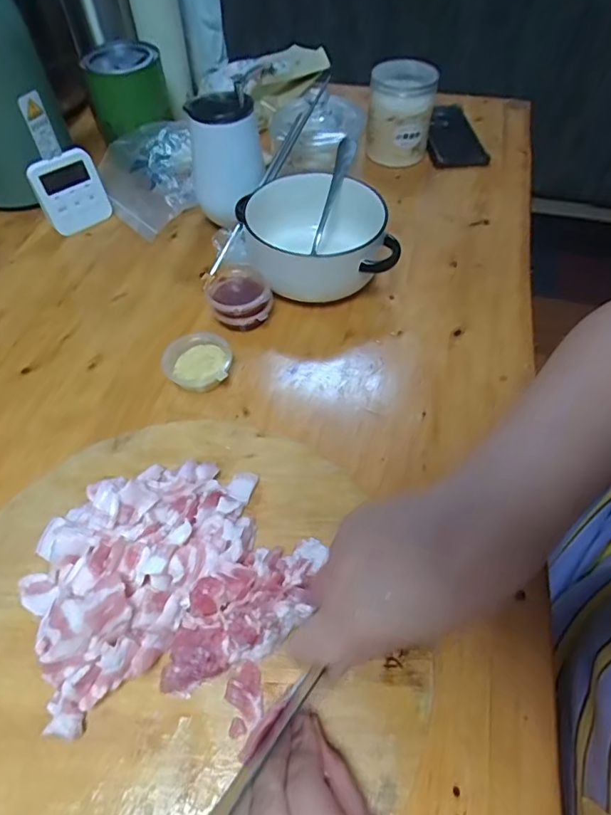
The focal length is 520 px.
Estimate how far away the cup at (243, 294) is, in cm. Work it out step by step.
Endpoints: (206, 297), (273, 297)
True size ≈ 6.9 cm
Size in the image = 273 - 206 = 67 px
Depth = focal length × true size / size in the image = 520 × 6.9 / 67 = 53.6 cm
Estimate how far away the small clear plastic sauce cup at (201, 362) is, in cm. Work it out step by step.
Endpoints: (161, 362), (232, 362)
True size ≈ 6.7 cm
Size in the image = 232 - 161 = 71 px
Depth = focal length × true size / size in the image = 520 × 6.7 / 71 = 49.1 cm
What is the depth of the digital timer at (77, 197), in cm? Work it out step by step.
Endpoints: (52, 157), (85, 230)
True size ≈ 9.5 cm
Size in the image = √((85 - 52)² + (230 - 157)²) = 80 px
Depth = focal length × true size / size in the image = 520 × 9.5 / 80 = 61.8 cm
